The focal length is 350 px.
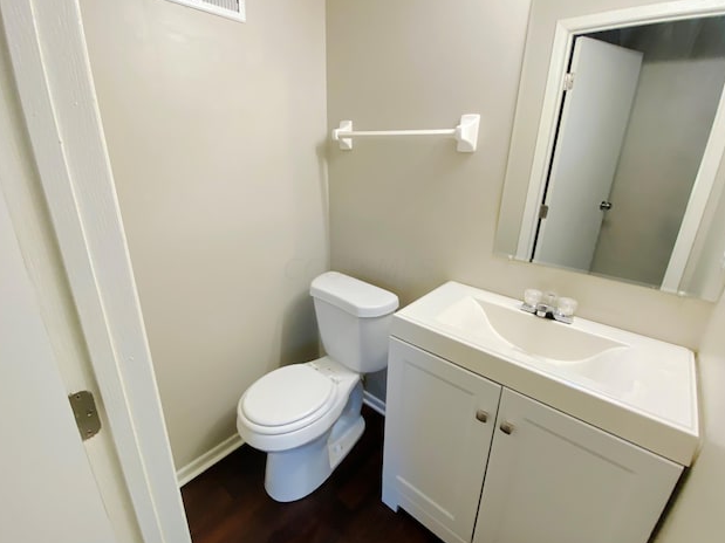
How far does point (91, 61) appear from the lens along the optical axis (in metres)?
1.00

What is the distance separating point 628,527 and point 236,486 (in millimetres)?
1420

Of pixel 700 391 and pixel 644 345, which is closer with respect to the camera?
pixel 700 391

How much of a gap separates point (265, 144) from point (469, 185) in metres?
0.87

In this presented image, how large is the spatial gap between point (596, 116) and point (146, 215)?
1.51 m

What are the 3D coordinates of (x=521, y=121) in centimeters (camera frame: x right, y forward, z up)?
(53, 117, 51)

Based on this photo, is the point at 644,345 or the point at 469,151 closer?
the point at 644,345

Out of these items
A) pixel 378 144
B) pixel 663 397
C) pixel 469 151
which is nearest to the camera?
pixel 663 397

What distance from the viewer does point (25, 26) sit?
355 millimetres

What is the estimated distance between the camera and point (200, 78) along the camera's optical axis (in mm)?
1231

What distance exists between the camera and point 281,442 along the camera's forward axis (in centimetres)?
127

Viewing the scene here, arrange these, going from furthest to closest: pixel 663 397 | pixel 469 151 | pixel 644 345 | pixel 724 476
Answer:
pixel 469 151, pixel 644 345, pixel 663 397, pixel 724 476

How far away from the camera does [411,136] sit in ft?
4.67

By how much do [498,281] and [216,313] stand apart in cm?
117

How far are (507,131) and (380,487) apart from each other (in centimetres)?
154

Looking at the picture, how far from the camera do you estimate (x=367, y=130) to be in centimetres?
157

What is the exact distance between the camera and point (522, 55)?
1122 millimetres

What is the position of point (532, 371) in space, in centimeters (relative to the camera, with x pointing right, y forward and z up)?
(44, 92, -26)

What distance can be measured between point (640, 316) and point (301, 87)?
1.57m

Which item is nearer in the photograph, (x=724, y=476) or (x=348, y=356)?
(x=724, y=476)

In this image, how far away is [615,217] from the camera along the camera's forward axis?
1.11 metres

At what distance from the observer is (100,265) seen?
1.51ft

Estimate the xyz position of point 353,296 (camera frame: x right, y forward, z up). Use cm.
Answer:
(-4, 152, -11)
